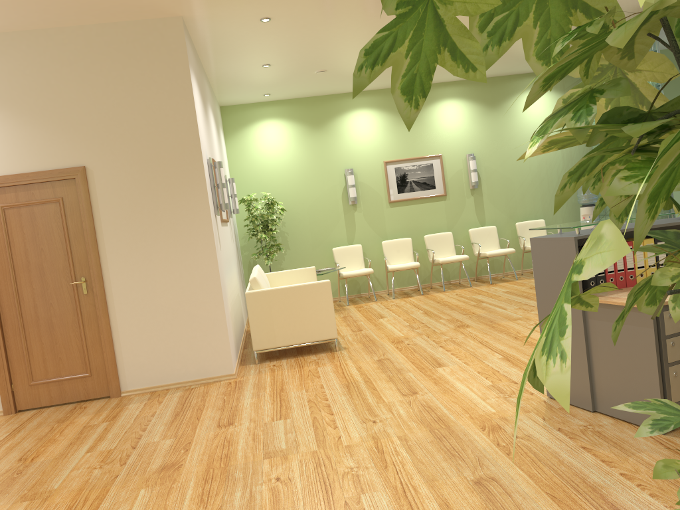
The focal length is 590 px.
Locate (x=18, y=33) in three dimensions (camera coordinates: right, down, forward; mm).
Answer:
(-2816, -1938, 5153)

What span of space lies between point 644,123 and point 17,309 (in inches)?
229

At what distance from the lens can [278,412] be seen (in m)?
4.36

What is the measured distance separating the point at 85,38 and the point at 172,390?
324 centimetres

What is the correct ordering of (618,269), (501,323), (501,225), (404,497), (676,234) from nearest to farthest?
(676,234), (404,497), (618,269), (501,323), (501,225)

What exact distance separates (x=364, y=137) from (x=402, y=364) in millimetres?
5297

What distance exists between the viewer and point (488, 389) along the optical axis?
14.0 feet

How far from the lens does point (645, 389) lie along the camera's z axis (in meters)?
3.21

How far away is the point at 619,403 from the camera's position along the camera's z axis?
11.1 feet

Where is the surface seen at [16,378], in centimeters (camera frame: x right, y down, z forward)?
(-292, 111, 531)

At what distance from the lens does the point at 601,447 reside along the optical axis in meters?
3.10

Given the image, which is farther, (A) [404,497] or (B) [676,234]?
(A) [404,497]

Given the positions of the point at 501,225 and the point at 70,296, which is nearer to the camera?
the point at 70,296

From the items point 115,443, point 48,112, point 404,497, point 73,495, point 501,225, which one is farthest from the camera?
point 501,225

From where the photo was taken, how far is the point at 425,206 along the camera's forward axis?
9854 mm

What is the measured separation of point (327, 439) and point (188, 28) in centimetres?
410

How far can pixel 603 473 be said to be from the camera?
2819 millimetres

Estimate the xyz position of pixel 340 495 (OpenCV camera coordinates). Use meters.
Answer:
(0.00, 1.20, 2.95)

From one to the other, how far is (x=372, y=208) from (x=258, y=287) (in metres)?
4.10

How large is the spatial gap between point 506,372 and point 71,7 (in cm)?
457

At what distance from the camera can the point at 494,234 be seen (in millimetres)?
9826

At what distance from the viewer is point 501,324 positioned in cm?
633

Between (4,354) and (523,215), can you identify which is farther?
(523,215)
